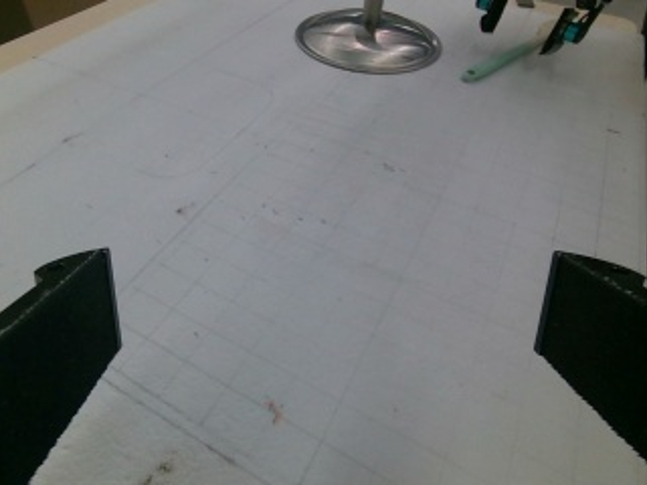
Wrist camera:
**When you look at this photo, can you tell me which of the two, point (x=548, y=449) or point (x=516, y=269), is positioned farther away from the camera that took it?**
That would be point (x=516, y=269).

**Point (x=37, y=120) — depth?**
I'd estimate 12.4in.

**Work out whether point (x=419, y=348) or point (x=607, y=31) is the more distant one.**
Point (x=607, y=31) is more distant.

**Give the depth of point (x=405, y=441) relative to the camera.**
That's 7.4in.

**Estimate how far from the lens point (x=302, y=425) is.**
Estimated at 7.4in.

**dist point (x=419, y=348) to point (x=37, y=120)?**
Best guess: 12.5in.

